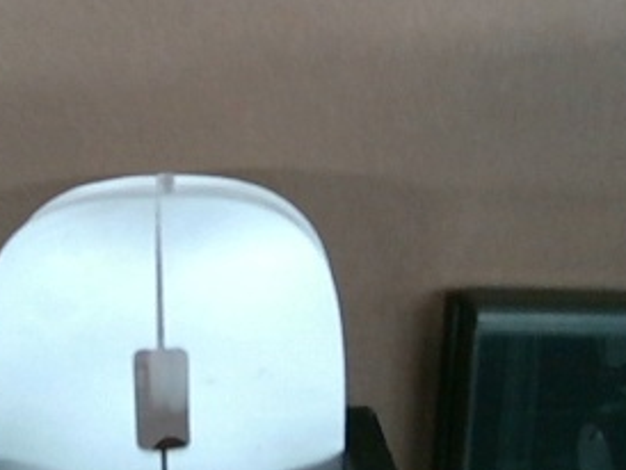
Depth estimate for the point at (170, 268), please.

Roughly 14 cm.

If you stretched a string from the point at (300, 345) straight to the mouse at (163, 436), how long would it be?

approx 3 cm

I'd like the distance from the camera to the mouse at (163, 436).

Close to 14 cm.

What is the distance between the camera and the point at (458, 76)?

Somewhere near 16 cm.

